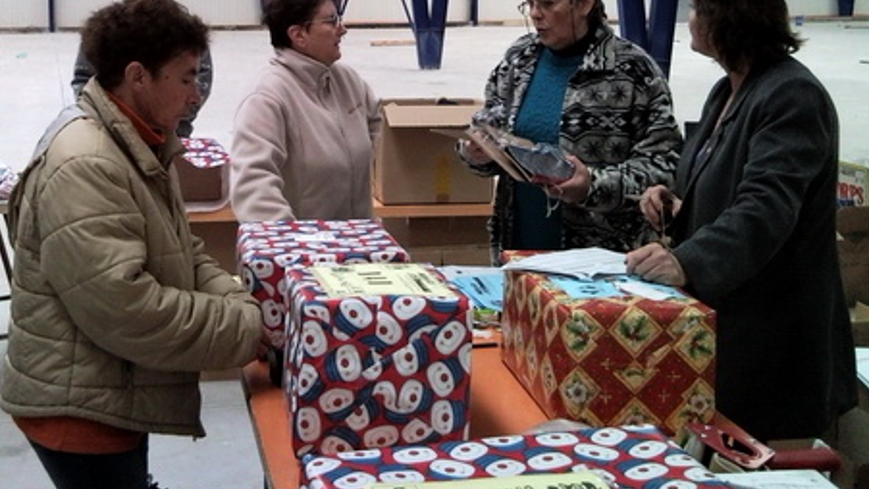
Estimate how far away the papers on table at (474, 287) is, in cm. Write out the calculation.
Endpoints: (438, 269), (505, 273)
Real size ≈ 14.6 cm
Size in the image = √((505 − 438)² + (273 − 269)²) = 67 px
Focal length ≈ 1230 px
Distance from the camera = focal length × real size ÷ size in the image = 1230 × 14.6 ÷ 67 = 268.0 cm
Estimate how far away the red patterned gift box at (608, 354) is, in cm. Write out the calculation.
Endpoints: (500, 338), (714, 372)
Real size ≈ 31.9 cm
Size in the image = √((714 − 500)² + (372 − 338)²) = 217 px
Distance from the camera = focal length × real size ÷ size in the image = 1230 × 31.9 ÷ 217 = 180.8 cm
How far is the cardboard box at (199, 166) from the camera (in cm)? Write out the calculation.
Endpoints: (202, 137), (202, 202)
Real size ≈ 25.4 cm
Size in the image = 202 − 137 = 65 px
Distance from the camera = focal length × real size ÷ size in the image = 1230 × 25.4 ÷ 65 = 480.6 cm
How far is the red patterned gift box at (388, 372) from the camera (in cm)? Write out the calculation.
Endpoints: (283, 360), (470, 360)
Real size ≈ 25.9 cm
Size in the image = 470 − 283 = 187 px
Distance from the camera = focal length × real size ÷ size in the image = 1230 × 25.9 ÷ 187 = 170.4 cm
